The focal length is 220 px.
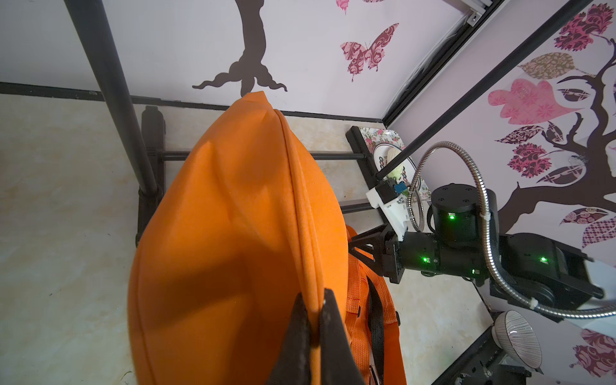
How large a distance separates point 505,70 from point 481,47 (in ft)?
1.296

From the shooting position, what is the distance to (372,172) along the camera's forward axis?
661mm

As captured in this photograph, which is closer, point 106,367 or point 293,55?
point 106,367

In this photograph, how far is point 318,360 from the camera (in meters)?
0.070

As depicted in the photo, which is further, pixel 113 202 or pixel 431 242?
pixel 113 202

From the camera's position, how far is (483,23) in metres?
0.633

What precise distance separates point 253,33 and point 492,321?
3.154ft

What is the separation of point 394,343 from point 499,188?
0.557 metres

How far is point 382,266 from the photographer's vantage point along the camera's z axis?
35.1 centimetres

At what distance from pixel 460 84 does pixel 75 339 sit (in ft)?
3.419

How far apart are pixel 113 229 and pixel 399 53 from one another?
843 millimetres

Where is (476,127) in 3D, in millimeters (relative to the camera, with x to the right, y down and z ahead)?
(529, -170, 685)

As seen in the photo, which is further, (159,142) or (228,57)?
(228,57)

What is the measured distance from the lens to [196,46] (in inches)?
18.76

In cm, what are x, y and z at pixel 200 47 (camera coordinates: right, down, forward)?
(-24.7, -28.7, 48.2)

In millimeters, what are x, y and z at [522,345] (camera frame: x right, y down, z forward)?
(553, 393, 560)

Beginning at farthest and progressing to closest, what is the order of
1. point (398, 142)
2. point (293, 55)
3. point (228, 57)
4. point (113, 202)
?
point (398, 142)
point (293, 55)
point (228, 57)
point (113, 202)

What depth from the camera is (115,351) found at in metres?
0.294

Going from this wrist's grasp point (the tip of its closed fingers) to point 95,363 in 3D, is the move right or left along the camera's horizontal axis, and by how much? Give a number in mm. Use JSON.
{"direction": "left", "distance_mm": 281}

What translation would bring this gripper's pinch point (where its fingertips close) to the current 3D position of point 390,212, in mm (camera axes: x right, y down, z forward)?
(131, -8, 257)

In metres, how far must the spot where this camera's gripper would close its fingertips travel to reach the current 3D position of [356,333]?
0.393

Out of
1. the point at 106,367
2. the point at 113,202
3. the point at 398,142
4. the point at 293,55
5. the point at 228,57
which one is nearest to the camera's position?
the point at 106,367

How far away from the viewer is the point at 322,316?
7.7cm

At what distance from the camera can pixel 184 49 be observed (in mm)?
472

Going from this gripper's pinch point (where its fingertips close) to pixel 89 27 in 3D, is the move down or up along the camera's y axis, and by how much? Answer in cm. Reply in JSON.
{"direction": "up", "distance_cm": 16.6}

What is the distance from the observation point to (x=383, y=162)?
744mm

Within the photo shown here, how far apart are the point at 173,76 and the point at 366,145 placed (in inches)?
23.19
